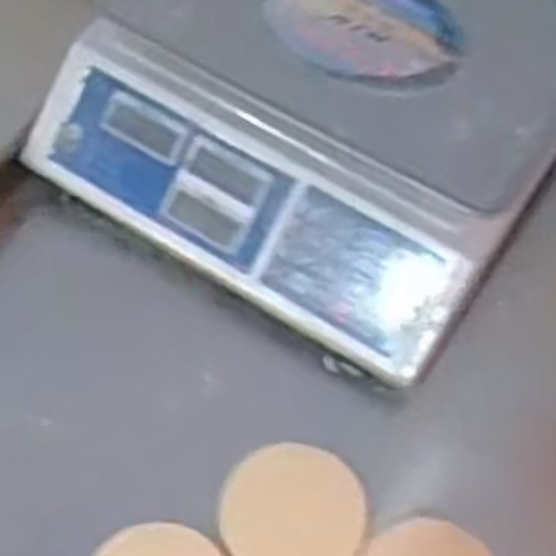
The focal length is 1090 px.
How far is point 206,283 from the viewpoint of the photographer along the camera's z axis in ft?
2.54

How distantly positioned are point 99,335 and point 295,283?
5.78 inches

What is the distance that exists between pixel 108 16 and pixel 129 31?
0.02 m

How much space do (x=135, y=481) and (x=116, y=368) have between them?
0.08m

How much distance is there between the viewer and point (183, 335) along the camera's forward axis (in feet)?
2.52

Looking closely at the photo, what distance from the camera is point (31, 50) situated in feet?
3.55

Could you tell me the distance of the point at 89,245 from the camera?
2.602 feet

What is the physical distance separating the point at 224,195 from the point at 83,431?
194mm

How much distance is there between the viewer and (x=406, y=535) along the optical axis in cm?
69.5

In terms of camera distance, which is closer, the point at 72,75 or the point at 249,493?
the point at 249,493

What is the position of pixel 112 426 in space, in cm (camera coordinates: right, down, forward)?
(-11.7, 10.4, 75.9)

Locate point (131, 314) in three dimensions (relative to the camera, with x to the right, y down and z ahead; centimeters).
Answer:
(-10.4, 2.6, 77.3)

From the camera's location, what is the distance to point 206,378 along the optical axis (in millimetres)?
765

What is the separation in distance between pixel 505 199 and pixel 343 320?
0.442 ft

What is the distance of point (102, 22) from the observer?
0.80 metres

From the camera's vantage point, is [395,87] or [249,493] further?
[395,87]

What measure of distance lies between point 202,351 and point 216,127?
15.9 centimetres

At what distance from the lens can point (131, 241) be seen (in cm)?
79.1

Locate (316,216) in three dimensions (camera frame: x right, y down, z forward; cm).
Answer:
(2.6, -4.2, 75.1)

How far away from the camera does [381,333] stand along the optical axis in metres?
0.75

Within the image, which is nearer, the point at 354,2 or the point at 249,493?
the point at 249,493
